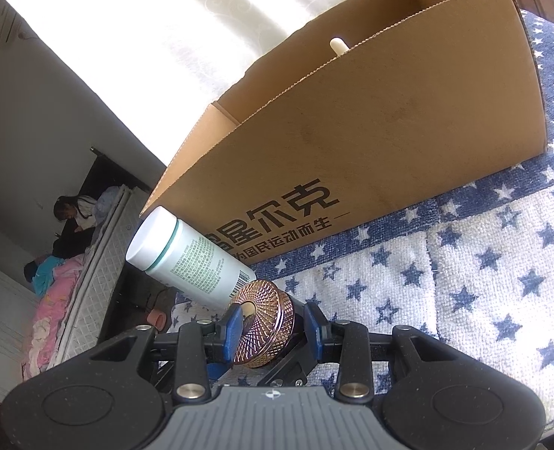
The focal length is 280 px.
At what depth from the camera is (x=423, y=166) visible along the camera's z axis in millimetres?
140

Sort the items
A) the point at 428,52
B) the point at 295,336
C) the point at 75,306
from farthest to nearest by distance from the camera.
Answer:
1. the point at 75,306
2. the point at 295,336
3. the point at 428,52

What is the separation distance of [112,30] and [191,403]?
63.9 centimetres

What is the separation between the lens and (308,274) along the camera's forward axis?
0.656ft

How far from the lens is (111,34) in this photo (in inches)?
15.50

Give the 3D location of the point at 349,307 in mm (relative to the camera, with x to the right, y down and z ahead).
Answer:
(43, 49, 158)

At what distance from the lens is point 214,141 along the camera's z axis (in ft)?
1.053

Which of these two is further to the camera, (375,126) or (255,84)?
(255,84)

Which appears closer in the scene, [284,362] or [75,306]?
[284,362]

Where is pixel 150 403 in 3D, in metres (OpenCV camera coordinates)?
(-0.027, 0.038, 0.046)

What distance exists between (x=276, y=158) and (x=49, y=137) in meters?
2.555

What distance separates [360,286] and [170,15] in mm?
664

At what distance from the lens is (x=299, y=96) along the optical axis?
0.122 metres

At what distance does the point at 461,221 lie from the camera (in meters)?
0.129

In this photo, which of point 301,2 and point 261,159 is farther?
point 301,2

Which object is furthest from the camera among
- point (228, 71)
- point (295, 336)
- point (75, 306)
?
point (75, 306)

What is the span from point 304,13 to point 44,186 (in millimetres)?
2714

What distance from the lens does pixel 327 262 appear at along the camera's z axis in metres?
0.194

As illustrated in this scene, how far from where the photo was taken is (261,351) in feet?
0.385

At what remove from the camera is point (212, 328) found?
99 mm

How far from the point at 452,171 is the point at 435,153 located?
1.9 centimetres

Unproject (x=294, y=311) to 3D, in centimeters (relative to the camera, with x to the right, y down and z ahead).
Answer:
(0.9, 4.1, 12.8)

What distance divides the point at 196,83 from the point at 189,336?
1.983ft
